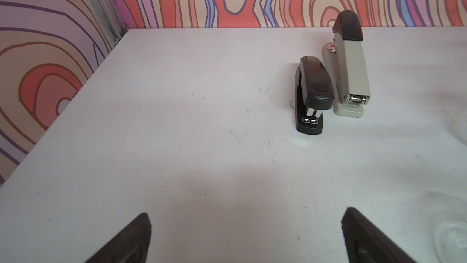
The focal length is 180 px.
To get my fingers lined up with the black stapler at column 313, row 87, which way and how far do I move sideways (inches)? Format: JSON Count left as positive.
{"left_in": -3.1}
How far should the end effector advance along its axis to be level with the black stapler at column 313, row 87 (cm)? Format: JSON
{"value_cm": 12.3}
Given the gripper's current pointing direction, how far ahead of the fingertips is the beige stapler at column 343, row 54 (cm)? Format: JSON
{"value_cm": 18.8}
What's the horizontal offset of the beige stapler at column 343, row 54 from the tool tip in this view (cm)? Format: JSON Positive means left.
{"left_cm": -13.6}
